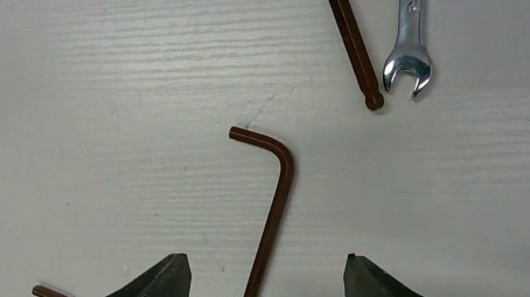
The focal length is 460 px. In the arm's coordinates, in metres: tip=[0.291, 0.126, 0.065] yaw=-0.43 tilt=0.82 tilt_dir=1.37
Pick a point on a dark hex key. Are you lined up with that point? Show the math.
Dark hex key: at (267, 227)
Spot straight below the gripper: (300, 237)
Offset right in the picture: about -0.014 m
Offset up in the picture: about 0.004 m
Picture right, in the arm's axes = (cos(yaw), sin(yaw)) = (cos(-0.43), sin(-0.43)) = (0.909, -0.417)
Picture up, in the arm's axes = (-sin(yaw), cos(yaw)) = (0.417, 0.909)
Move = offset right * picture right + offset up * picture up = -0.014 * (0.909, -0.417) + 0.004 * (0.417, 0.909) = (-0.011, 0.009) m
New position = tip + move = (0.291, 0.126) + (-0.011, 0.009) = (0.280, 0.135) m
Length of the move = sqrt((-0.011)^2 + 0.009^2) = 0.014 m
Lined up (within 0.02 m)? 0.014 < 0.02, so yes
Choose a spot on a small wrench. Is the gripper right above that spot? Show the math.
Small wrench: at (412, 6)
Spot straight below the gripper: (300, 237)
Offset right in the picture: about 0.048 m
Offset up in the picture: about 0.098 m
Picture right, in the arm's axes = (cos(yaw), sin(yaw)) = (cos(-0.43), sin(-0.43)) = (0.909, -0.417)
Picture up, in the arm's axes = (-sin(yaw), cos(yaw)) = (0.417, 0.909)
Move = offset right * picture right + offset up * picture up = 0.048 * (0.909, -0.417) + 0.098 * (0.417, 0.909) = (0.084, 0.069) m
New position = tip + move = (0.291, 0.126) + (0.084, 0.069) = (0.375, 0.195) m
Length of the move = sqrt(0.084^2 + 0.069^2) = 0.109 m
Lined up (within 0.02 m)? 0.109 >= 0.02, so no
